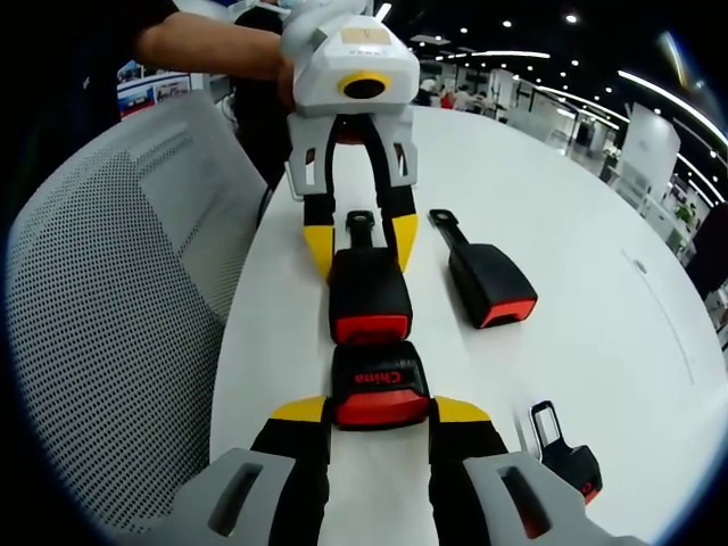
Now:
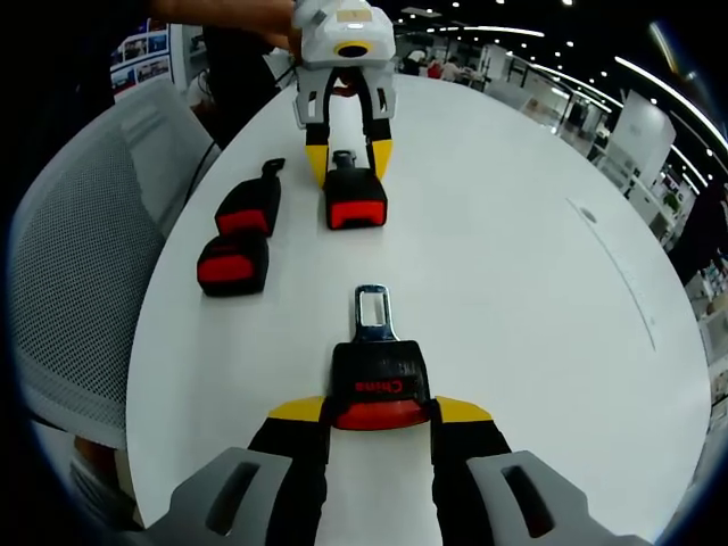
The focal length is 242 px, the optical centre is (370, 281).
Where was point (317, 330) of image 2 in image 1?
hidden
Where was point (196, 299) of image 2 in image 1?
hidden
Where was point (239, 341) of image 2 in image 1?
[403, 485]
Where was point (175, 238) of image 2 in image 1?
[241, 323]
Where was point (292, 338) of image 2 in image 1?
hidden
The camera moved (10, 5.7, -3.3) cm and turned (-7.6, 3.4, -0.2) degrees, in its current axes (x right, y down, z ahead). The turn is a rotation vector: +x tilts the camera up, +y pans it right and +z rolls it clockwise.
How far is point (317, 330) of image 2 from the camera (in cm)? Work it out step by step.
Same point in image 1: hidden, so can't triangulate
Depth by eye ≈ 15.3 cm
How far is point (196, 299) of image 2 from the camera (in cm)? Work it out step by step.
Same point in image 1: hidden, so can't triangulate
Depth by eye ≈ 15.7 cm
